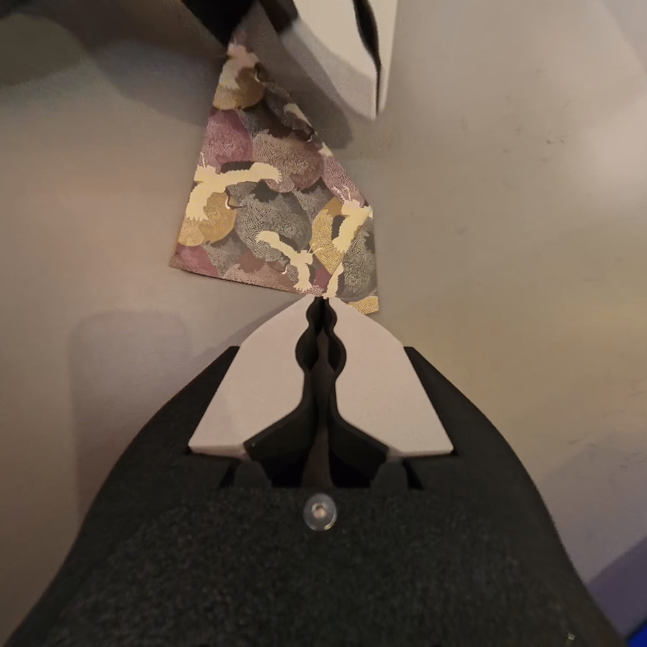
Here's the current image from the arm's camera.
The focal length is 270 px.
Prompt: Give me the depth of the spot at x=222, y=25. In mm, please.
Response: 113mm

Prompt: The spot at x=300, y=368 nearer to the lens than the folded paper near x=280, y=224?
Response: yes

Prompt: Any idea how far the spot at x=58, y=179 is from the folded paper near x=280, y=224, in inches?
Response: 4in

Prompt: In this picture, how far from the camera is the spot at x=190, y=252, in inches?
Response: 6in

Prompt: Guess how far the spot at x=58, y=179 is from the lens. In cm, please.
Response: 14cm

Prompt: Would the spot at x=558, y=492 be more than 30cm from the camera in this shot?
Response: no

